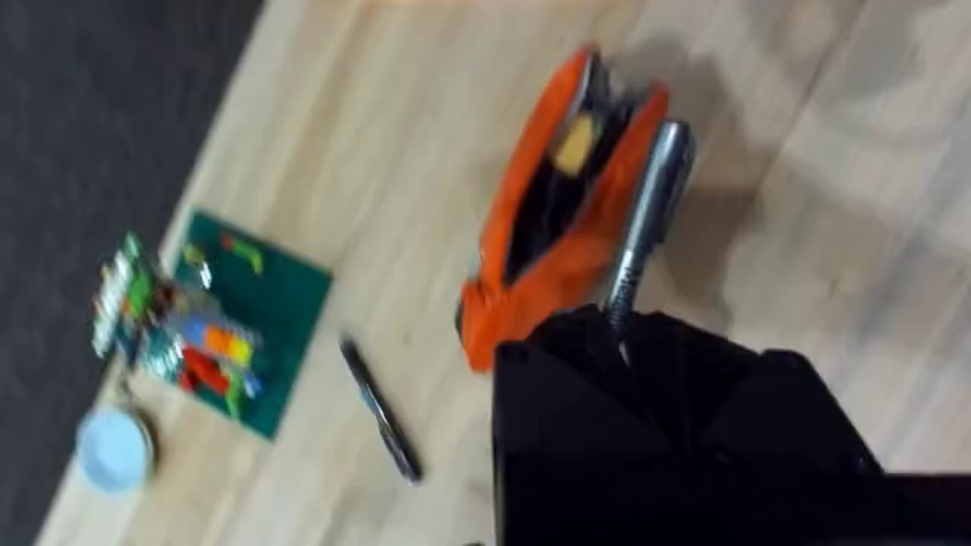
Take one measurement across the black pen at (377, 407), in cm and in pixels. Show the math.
Real span ≈ 13.5 cm
Endpoints: (341, 339), (417, 481)
Span in pixels = sqrt((417 - 341)^2 + (481 - 339)^2) = 161 px
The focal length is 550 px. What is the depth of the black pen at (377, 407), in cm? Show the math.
Distance = focal length * real span / span in pixels = 550 * 13.5 / 161 = 46.1 cm
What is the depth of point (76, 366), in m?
1.674
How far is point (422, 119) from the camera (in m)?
0.467
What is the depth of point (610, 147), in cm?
39.8
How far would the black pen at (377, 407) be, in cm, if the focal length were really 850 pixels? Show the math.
Distance = focal length * real span / span in pixels = 850 * 13.5 / 161 = 71.3 cm
